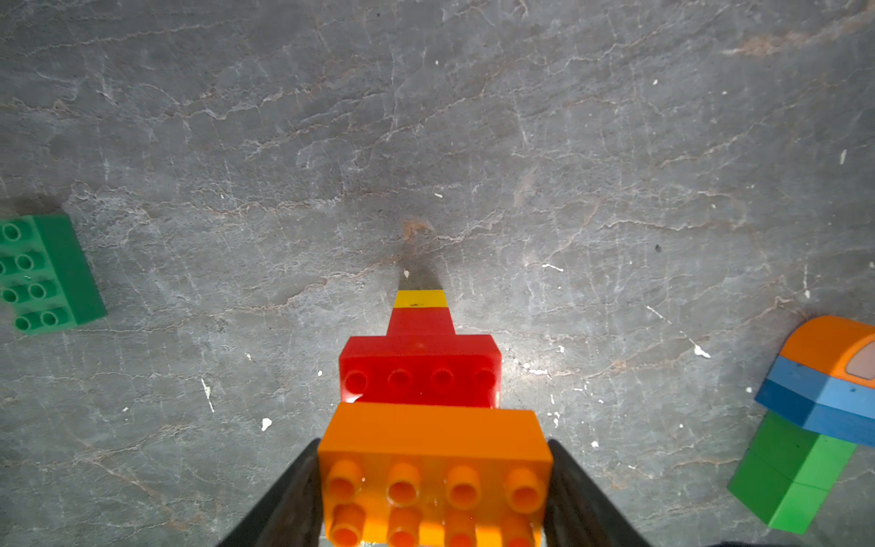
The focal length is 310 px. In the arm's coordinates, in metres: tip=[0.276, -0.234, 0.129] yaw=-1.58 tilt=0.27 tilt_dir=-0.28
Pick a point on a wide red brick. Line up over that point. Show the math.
Wide red brick: pixel (419, 360)
Going straight down, the gripper lands at: (434, 450)
Offset right in the picture ≈ -0.003 m
Offset up in the picture ≈ 0.014 m
Picture right, in the arm's axes = (cos(yaw), sin(yaw)) = (cos(-1.58), sin(-1.58)) = (-0.009, -1.000)
Picture up, in the arm's axes = (-sin(yaw), cos(yaw)) = (1.000, -0.009)
Move = offset right × picture right + offset up × picture up = -0.003 × (-0.009, -1.000) + 0.014 × (1.000, -0.009) = (0.014, 0.003) m
New position = tip + move = (0.276, -0.234) + (0.014, 0.003) = (0.290, -0.231) m
Length of the move = √(0.014² + 0.003²) = 0.014 m
Already lined up (within 0.02 m)? 0.014 < 0.02, so yes
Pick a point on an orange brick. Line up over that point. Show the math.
Orange brick: pixel (435, 436)
Going straight down, the gripper lands at: (434, 450)
Offset right in the picture ≈ 0.000 m
Offset up in the picture ≈ 0.011 m
Picture right, in the arm's axes = (cos(yaw), sin(yaw)) = (cos(-1.58), sin(-1.58)) = (-0.009, -1.000)
Picture up, in the arm's axes = (-sin(yaw), cos(yaw)) = (1.000, -0.009)
Move = offset right × picture right + offset up × picture up = 0.000 × (-0.009, -1.000) + 0.011 × (1.000, -0.009) = (0.011, 0.000) m
New position = tip + move = (0.276, -0.234) + (0.011, 0.000) = (0.287, -0.234) m
Length of the move = √(0.011² + 0.000²) = 0.011 m
Already lined up (within 0.02 m)? 0.011 < 0.02, so yes
